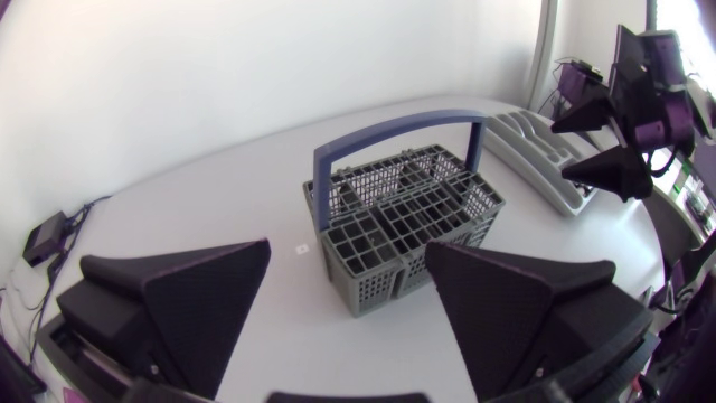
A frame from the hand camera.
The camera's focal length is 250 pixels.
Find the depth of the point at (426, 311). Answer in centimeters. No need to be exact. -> approx. 29 centimeters
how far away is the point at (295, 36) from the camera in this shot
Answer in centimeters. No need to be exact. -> approx. 54 centimeters
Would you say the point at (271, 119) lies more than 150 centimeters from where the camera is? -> nope
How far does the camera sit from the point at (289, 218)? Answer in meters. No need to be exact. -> approx. 0.43 meters
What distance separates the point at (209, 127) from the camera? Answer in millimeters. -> approx. 567 millimeters
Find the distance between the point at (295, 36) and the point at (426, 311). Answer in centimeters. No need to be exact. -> approx. 62 centimeters
